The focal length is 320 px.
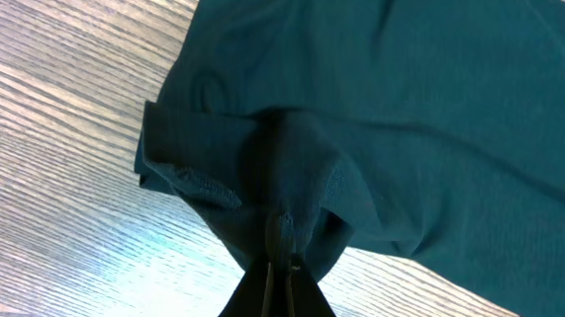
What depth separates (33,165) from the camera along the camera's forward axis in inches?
8.38

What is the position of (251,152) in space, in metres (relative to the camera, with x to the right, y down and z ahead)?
(-0.021, -0.004, 0.219)

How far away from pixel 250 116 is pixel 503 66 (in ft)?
0.607

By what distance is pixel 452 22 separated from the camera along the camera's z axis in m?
0.221

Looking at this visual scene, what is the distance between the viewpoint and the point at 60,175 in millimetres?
216

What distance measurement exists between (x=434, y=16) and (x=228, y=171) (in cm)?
17.7

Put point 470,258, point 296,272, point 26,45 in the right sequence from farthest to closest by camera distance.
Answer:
point 470,258
point 26,45
point 296,272

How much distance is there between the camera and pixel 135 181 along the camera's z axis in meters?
0.222

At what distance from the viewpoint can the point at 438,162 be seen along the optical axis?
9.38 inches

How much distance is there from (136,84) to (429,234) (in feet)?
0.773

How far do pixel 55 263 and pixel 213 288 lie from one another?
113mm

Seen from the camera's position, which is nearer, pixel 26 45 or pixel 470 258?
pixel 26 45

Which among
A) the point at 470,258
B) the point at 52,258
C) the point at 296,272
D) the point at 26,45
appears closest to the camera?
the point at 296,272

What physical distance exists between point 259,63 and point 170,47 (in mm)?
59

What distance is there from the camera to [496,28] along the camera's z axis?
0.736ft

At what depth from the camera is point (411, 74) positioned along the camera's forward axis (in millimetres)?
224

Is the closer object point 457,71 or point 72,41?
point 72,41

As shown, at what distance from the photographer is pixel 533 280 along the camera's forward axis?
260 millimetres

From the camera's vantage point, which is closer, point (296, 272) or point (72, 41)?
point (296, 272)

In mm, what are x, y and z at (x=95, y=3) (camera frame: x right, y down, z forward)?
(-119, -99, 199)

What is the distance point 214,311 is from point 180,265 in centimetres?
4.6

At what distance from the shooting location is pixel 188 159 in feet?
0.693

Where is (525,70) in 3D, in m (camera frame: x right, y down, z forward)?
(0.177, -0.064, 0.232)
